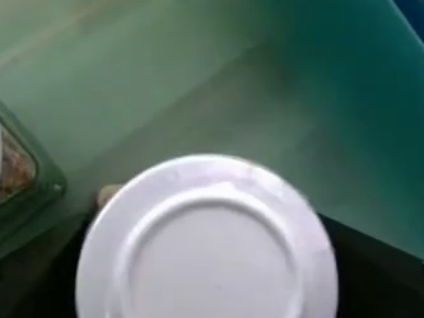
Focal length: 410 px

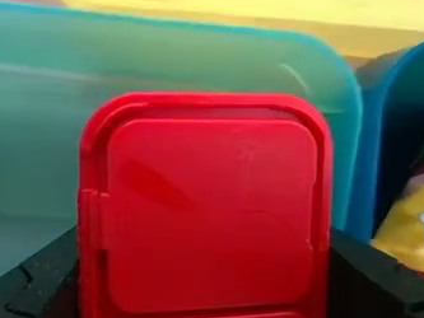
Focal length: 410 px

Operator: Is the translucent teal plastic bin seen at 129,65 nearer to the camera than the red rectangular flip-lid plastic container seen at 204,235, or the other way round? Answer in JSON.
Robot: {"result": "red rectangular flip-lid plastic container"}
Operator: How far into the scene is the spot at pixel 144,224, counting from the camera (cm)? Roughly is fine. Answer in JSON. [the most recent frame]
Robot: {"result_cm": 7}
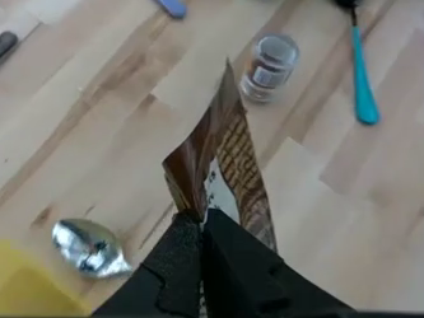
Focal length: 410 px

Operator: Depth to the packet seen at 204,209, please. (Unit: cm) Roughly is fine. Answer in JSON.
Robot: {"result_cm": 11}
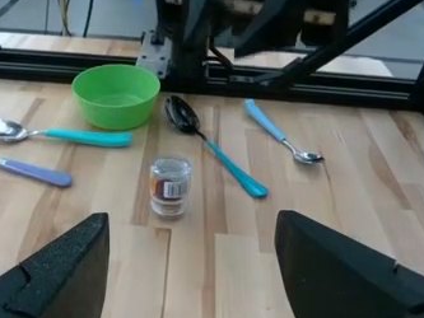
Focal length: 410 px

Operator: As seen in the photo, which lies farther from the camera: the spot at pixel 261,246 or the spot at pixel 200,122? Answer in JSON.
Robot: {"result": "spot at pixel 200,122"}
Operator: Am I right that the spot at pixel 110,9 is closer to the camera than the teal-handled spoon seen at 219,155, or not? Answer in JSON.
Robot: {"result": false}
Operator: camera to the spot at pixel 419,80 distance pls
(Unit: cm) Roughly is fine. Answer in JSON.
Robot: {"result_cm": 64}
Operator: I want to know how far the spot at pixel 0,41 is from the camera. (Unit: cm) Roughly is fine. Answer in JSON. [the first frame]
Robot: {"result_cm": 16}
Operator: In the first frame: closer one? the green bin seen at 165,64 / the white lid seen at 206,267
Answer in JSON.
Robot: {"result": "white lid"}
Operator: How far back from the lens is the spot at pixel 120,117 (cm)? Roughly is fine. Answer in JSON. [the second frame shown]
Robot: {"result_cm": 7}
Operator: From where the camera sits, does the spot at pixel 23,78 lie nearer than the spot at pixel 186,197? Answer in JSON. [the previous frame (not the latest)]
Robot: {"result": false}
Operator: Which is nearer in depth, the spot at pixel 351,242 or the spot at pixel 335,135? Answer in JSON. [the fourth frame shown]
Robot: {"result": "spot at pixel 351,242"}
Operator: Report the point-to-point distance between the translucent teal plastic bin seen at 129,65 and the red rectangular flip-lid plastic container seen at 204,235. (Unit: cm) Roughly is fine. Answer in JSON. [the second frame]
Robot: {"result_cm": 10}
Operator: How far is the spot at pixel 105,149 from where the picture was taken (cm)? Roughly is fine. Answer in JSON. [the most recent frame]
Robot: {"result_cm": 51}
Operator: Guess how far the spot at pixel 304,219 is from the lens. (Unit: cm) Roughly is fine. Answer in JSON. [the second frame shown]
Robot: {"result_cm": 8}
